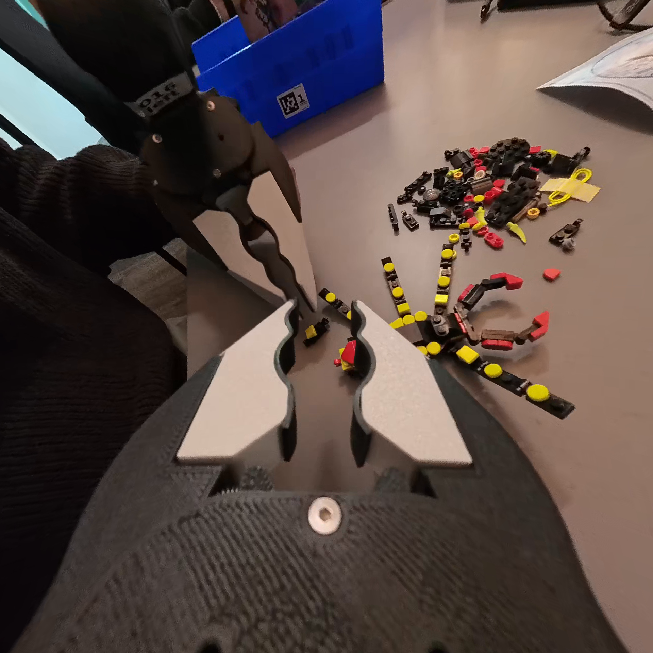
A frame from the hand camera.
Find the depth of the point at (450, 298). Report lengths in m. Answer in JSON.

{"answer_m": 0.203}

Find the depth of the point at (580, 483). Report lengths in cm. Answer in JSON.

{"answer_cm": 13.4}

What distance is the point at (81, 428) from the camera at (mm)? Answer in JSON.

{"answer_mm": 193}

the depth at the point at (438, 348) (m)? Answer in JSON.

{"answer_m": 0.169}

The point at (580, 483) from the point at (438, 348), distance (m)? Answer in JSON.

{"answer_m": 0.091}

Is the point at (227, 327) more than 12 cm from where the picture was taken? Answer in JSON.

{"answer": true}

